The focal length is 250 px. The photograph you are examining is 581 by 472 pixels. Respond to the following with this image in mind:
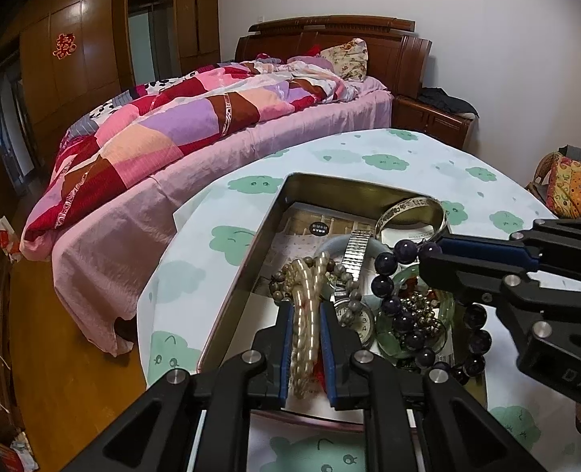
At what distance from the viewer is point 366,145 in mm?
367

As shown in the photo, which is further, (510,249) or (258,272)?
(258,272)

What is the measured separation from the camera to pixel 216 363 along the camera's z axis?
123 millimetres

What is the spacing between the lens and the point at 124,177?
1.902ft

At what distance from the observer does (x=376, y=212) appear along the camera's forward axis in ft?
0.785

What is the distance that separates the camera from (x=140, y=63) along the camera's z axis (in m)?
2.444

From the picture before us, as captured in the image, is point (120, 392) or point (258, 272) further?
point (120, 392)

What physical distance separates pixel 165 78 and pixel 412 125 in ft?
10.397

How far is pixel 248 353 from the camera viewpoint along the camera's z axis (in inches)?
3.11

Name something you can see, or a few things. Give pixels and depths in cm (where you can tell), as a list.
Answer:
- green bangle [447, 309]
- metal-band watch [356, 253]
- open metal tin [321, 185]: 23.5 cm
- pearl necklace [305, 317]
- dark purple bead bracelet [393, 302]
- silver bangle [411, 211]

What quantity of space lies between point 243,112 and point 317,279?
0.863 meters

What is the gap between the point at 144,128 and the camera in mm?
639

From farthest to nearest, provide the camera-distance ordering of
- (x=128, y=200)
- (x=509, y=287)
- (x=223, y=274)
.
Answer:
(x=128, y=200) → (x=223, y=274) → (x=509, y=287)

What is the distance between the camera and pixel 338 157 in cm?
33.8

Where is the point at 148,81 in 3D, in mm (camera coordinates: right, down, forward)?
(-2171, -2340, 2730)

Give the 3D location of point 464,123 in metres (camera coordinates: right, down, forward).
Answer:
(1.027, -0.691, 1.096)

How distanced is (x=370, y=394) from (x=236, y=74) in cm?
141.1

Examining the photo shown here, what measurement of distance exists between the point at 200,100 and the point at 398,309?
0.930m
